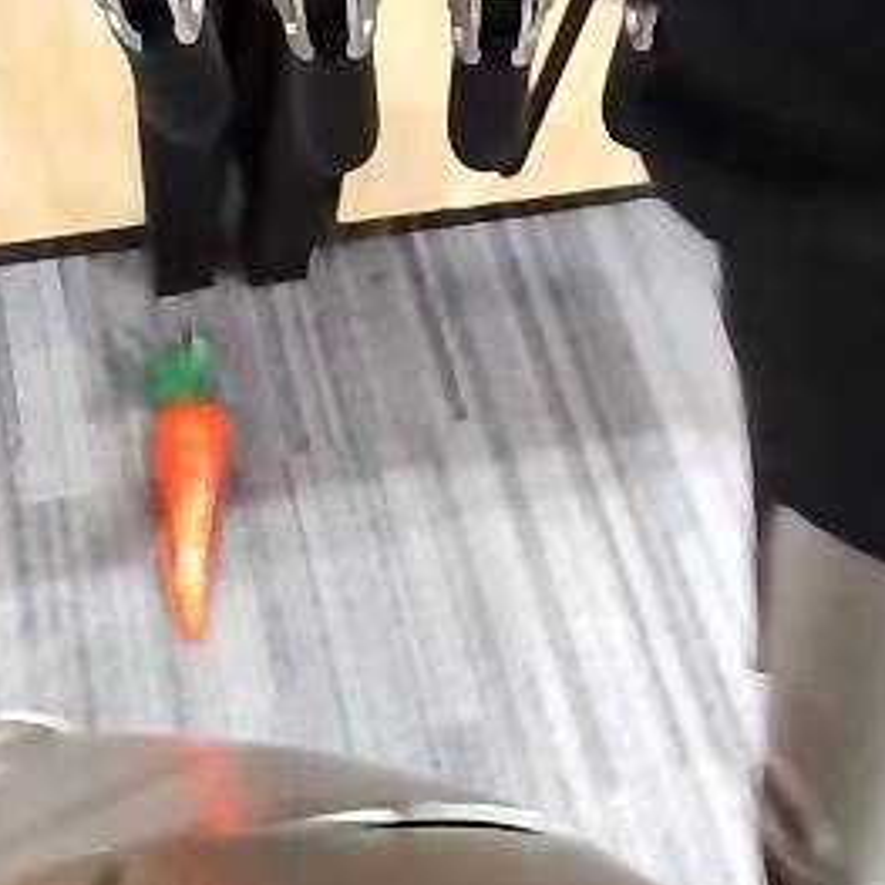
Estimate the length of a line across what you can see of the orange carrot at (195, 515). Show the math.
True size ≈ 20.3 cm
Edge pixels: (185, 338), (202, 637)
Size in pixels = sqrt((202 - 185)^2 + (637 - 338)^2) = 299 px
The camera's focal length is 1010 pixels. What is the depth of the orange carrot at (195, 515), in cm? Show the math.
Distance from the camera = focal length * true size / size in pixels = 1010 * 20.3 / 299 = 68.6 cm
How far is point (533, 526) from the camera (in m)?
0.709
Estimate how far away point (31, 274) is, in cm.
71.9
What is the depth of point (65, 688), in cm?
62.9
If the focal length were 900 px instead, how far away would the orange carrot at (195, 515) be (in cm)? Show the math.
Distance from the camera = focal length * true size / size in pixels = 900 * 20.3 / 299 = 61.1 cm
